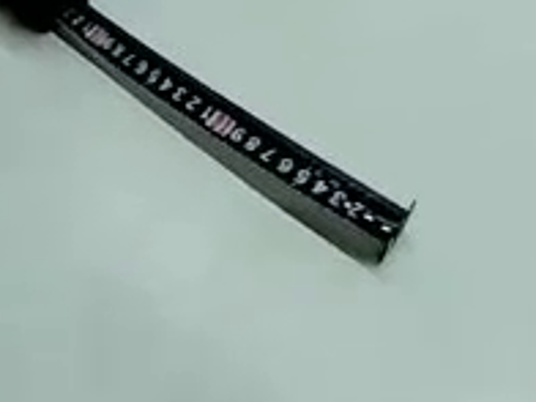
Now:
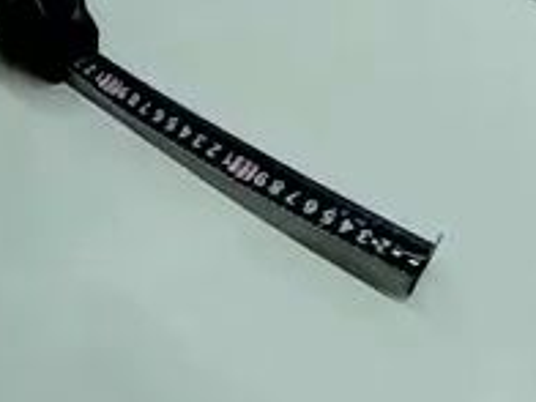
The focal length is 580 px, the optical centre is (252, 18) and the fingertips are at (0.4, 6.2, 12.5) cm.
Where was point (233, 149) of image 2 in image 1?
[212, 103]
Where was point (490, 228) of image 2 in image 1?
[470, 200]
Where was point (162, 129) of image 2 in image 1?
[144, 81]
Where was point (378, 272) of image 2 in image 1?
[351, 236]
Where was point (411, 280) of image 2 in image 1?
[383, 246]
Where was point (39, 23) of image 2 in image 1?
out of view
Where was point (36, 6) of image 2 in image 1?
out of view
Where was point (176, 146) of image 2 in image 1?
[156, 98]
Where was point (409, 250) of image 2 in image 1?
[382, 215]
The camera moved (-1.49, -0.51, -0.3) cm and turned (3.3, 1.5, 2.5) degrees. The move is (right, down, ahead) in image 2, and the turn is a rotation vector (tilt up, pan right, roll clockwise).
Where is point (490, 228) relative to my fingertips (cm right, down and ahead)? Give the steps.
Match in image 1: (470, 200)
Lens distortion: too large to triangulate
Estimated depth: about 26.1 cm
Right of the camera: about 12.0 cm
Down from the camera: about 10.6 cm
Offset = (right, down, depth) - fingertips = (12.0, 10.6, 26.1) - (0.4, 6.2, 12.5) = (11.6, 4.4, 13.6) cm
Between the fingers? no
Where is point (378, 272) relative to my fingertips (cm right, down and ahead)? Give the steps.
Match in image 1: (351, 236)
Lens distortion: too large to triangulate
Estimated depth: about 23.5 cm
Right of the camera: about 5.6 cm
Down from the camera: about 11.2 cm
Offset = (right, down, depth) - fingertips = (5.6, 11.2, 23.5) - (0.4, 6.2, 12.5) = (5.2, 5.0, 11.0) cm
Between the fingers? no
